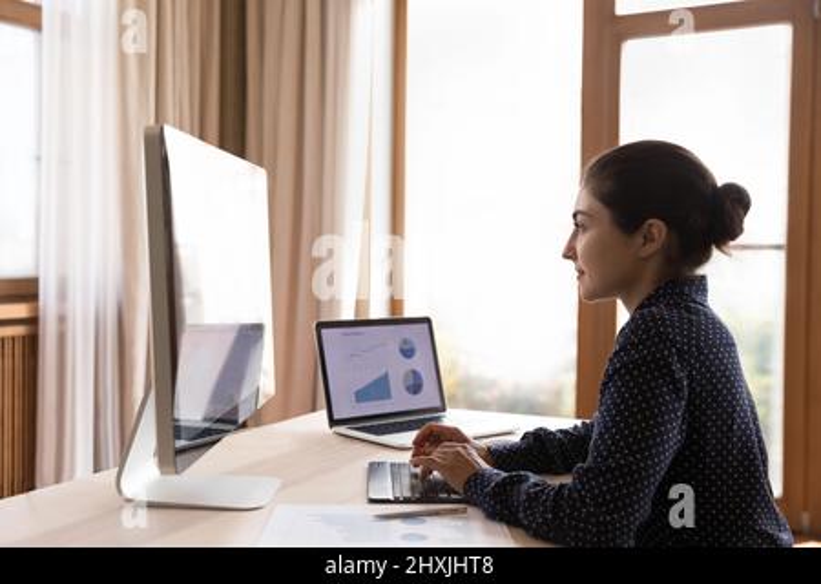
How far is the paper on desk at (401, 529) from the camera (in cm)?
113.4
